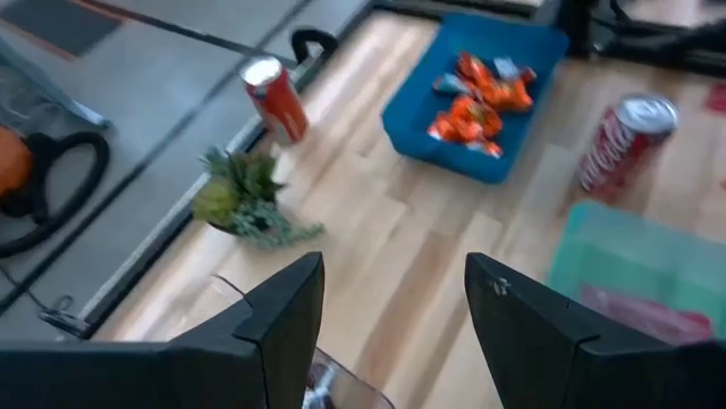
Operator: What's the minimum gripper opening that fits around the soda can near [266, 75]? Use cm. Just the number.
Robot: 6.1
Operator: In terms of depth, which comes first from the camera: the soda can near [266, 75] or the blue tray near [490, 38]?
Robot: soda can
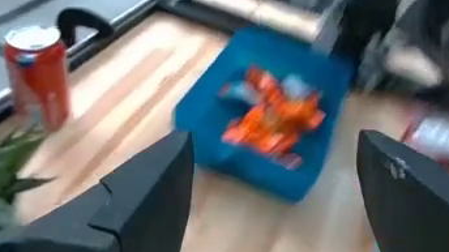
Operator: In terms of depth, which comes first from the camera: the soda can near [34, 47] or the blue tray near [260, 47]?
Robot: soda can
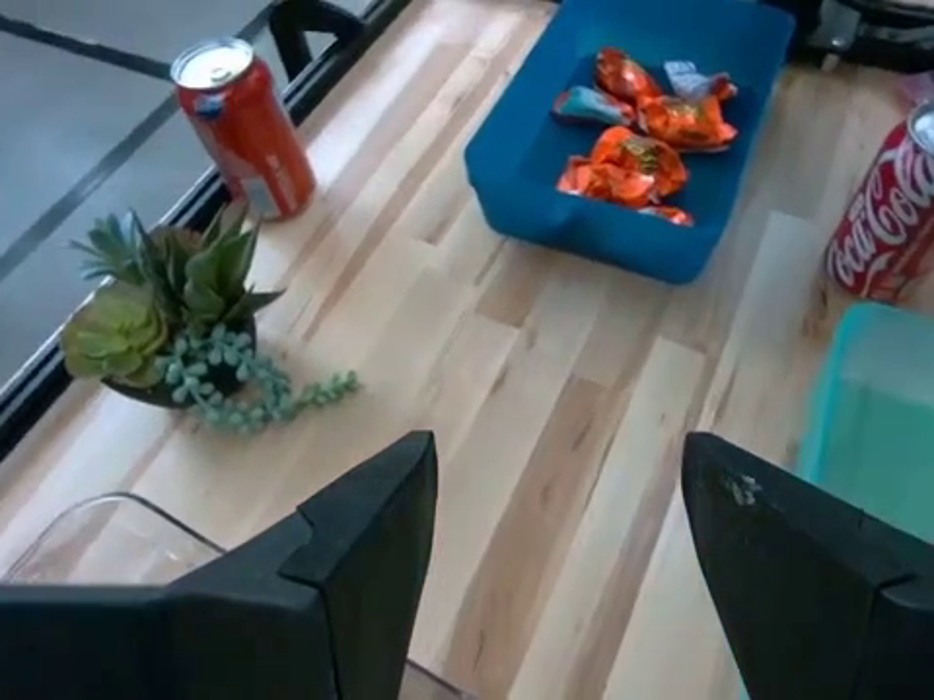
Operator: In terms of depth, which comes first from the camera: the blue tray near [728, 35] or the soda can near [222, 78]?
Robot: soda can
